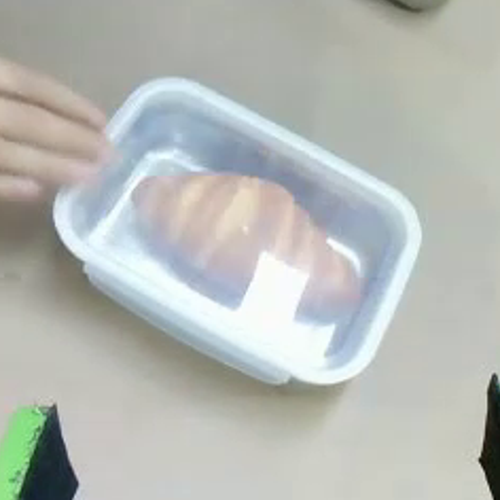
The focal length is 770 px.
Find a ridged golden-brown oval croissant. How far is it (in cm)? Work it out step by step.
Position in the image: (212, 223)
Edge pixels: (138, 213), (348, 262)
Apparent size = sqrt((348 - 138)**2 + (262 - 213)**2) = 216 px
Actual size ~ 13.0 cm
Distance = focal length * actual size / apparent size = 770 * 13.0 / 216 = 46.3 cm
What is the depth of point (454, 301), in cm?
49.5
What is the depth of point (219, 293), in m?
0.443
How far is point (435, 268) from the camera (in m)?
0.505
